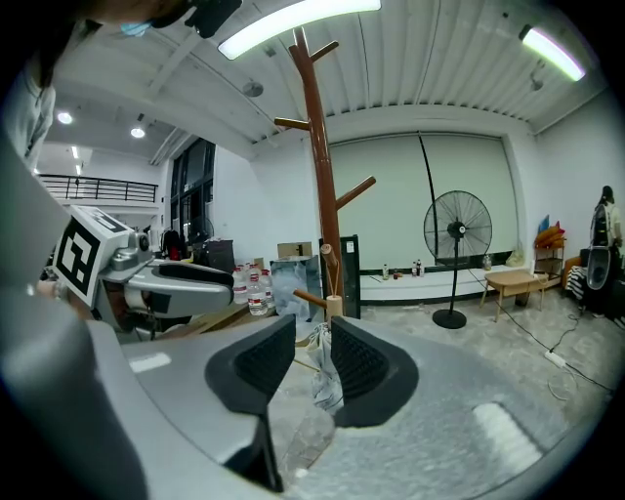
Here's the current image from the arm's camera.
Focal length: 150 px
Prompt: Now find how far the spot at (272, 252) is from the spot at (320, 338).
A) 1.00 m B) 2.19 m C) 10.58 m D) 4.82 m
Response: B

Prompt: what depth is the spot at (272, 252) at
A) 4.61 m B) 2.33 m
Response: B

Prompt: Is the spot at (229, 195) more than 5 m from where the picture was taken?
A) No B) Yes
Response: A

Prompt: What's the range from the camera to the spot at (320, 338)?
A) 0.16 m B) 0.23 m C) 0.11 m D) 0.34 m
Response: B

Prompt: How far into the scene is the spot at (238, 248), counting from the camera?
A) 2.59 m B) 4.82 m
Response: A

